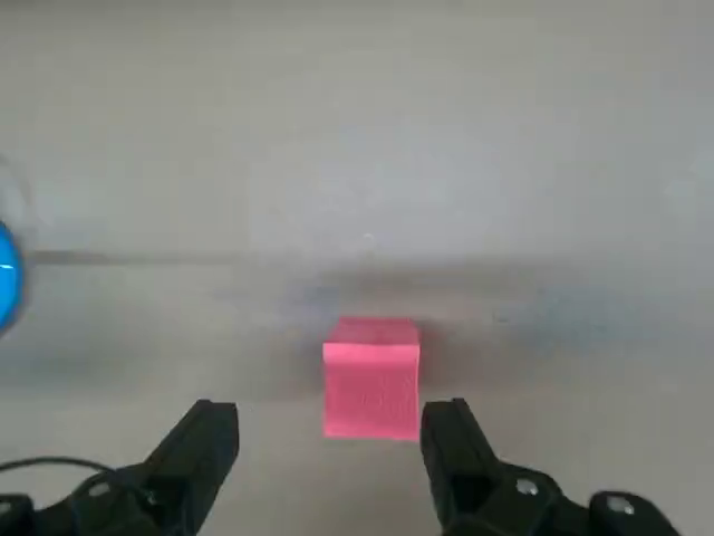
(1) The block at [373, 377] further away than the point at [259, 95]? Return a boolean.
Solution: false
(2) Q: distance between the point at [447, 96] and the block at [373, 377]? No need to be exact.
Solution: roughly 25 cm
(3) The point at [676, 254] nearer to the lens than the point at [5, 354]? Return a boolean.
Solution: true
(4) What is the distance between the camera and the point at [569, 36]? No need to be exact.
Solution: roughly 36 cm
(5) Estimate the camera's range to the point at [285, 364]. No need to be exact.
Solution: roughly 40 cm
